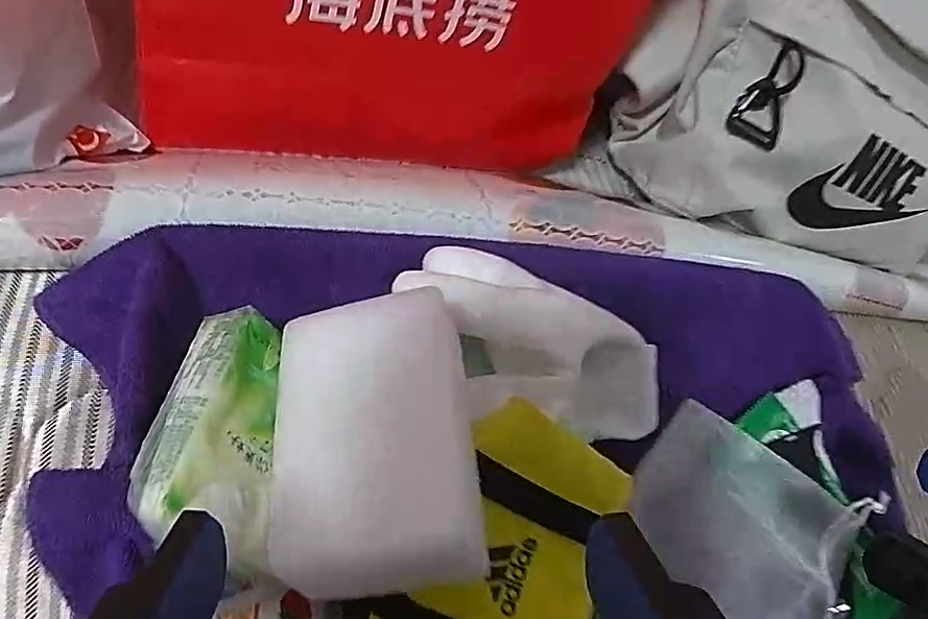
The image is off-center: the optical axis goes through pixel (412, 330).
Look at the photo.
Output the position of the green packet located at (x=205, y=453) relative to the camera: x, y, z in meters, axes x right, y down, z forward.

(-0.052, 0.026, 0.160)

